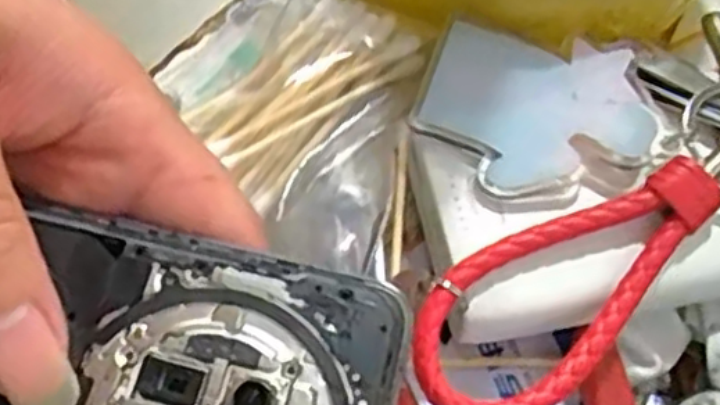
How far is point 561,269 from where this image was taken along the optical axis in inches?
8.31

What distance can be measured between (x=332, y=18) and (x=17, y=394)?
0.417 feet

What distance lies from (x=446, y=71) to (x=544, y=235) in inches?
1.99

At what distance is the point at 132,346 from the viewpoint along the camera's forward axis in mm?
165

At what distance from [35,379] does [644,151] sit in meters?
0.15

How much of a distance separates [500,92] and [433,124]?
0.02 metres

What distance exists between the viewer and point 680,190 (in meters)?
0.21

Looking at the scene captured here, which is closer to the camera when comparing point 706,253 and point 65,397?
point 65,397

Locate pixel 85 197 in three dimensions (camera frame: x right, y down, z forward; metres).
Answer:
(-0.057, -0.001, 0.175)

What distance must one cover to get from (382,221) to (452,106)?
35mm

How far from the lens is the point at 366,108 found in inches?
8.93

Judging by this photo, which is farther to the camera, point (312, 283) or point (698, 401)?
point (698, 401)

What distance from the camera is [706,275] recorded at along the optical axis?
0.717 ft

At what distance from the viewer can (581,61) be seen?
0.728ft

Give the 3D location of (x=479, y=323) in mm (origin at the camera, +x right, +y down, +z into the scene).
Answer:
(29, 30, 209)

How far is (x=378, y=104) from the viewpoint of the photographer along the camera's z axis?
0.23 m

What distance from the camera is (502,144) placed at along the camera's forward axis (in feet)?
0.71

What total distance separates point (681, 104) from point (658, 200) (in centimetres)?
3.4

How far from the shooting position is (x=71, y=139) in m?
0.17

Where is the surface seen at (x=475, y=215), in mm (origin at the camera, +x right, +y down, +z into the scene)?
(29, 3, 214)

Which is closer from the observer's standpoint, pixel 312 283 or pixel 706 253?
pixel 312 283
